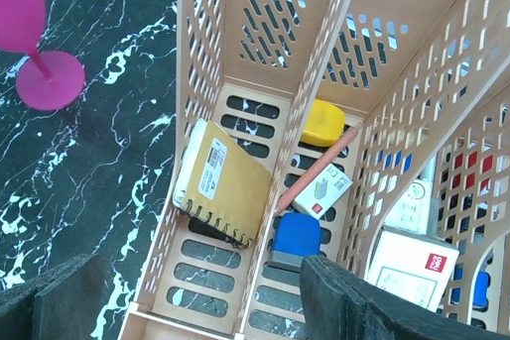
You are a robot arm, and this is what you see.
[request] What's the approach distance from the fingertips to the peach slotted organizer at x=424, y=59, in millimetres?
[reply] 189 millimetres
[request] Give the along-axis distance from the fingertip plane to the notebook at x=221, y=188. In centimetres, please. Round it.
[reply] 15 centimetres
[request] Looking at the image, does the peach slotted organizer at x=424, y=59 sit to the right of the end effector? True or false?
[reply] True
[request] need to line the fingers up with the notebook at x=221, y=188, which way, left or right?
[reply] Right
